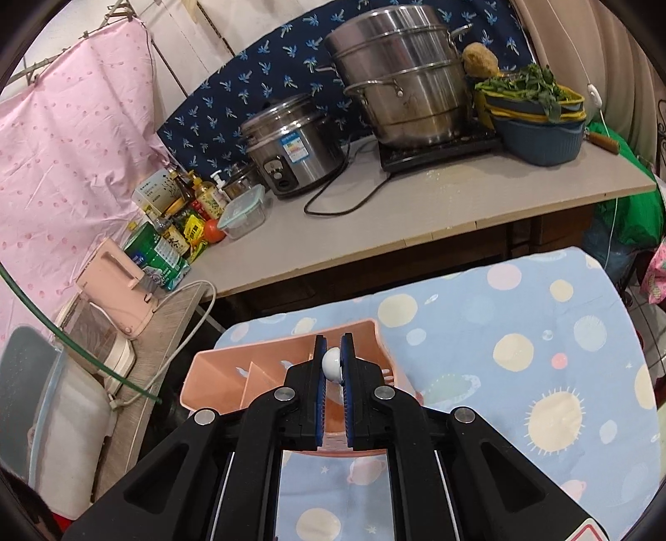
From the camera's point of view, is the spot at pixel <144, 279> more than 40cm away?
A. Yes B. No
A. Yes
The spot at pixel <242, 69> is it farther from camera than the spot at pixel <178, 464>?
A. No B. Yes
B. Yes
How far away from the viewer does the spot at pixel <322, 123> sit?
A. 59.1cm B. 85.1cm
A. 59.1cm
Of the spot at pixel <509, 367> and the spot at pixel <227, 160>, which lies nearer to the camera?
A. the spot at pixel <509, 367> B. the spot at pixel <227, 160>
A. the spot at pixel <509, 367>
